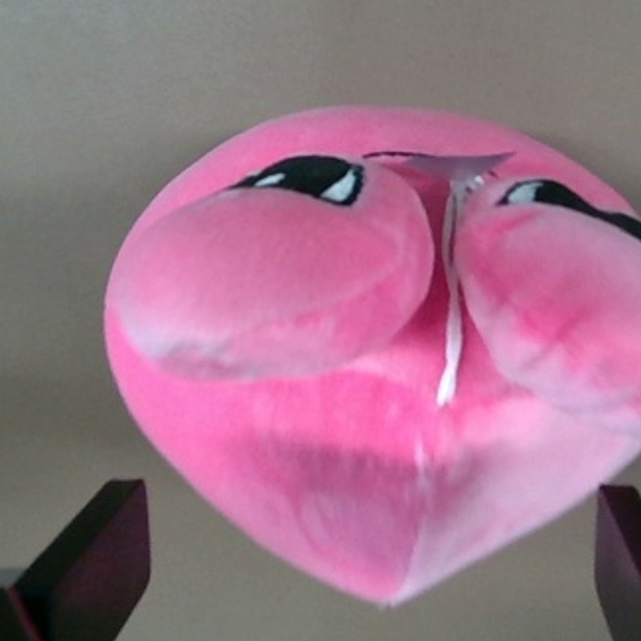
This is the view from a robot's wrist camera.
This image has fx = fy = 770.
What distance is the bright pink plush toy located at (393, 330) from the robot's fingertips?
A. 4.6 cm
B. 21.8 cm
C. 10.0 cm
A.
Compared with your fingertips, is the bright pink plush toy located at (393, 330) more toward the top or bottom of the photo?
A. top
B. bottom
A.
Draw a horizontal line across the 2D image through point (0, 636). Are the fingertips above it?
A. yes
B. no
A.
